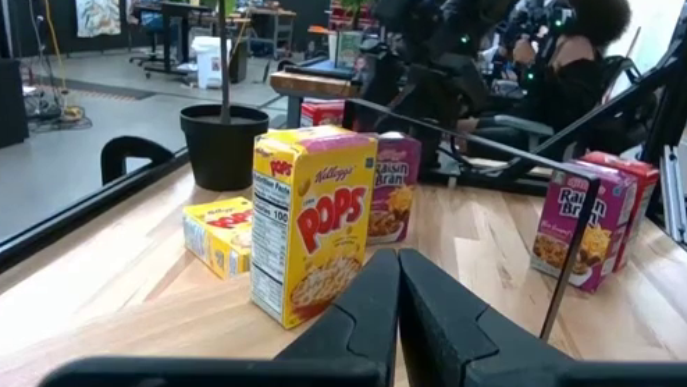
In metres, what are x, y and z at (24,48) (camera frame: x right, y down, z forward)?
(-2.729, -1.244, 3.916)

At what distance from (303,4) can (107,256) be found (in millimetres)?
4633

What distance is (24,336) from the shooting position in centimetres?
34.7

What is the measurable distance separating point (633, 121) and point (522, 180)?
0.651 feet

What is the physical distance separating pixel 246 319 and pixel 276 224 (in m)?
0.076

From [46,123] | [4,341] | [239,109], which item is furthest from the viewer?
[46,123]

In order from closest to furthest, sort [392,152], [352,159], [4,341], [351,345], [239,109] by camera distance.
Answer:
[351,345] < [352,159] < [4,341] < [392,152] < [239,109]

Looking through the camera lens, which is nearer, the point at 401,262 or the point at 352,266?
the point at 401,262

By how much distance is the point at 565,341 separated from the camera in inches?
15.62

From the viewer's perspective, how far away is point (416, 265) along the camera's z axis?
9.3 cm

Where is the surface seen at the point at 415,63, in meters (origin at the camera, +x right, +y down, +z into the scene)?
(0.075, -0.135, 0.466)

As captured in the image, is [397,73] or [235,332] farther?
[397,73]

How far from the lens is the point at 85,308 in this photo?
0.383m

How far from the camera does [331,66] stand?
2.160m

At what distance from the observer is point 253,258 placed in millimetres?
320

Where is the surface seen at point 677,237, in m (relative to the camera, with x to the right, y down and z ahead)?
(0.497, 0.065, 0.644)

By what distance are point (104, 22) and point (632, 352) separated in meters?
5.612

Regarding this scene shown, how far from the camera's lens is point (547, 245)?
1.654ft

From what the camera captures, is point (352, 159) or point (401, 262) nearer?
point (401, 262)

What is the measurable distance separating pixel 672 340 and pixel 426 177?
0.432m

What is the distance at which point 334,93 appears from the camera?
1850 millimetres

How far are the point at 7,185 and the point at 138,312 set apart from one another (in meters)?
2.983

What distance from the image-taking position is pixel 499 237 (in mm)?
593
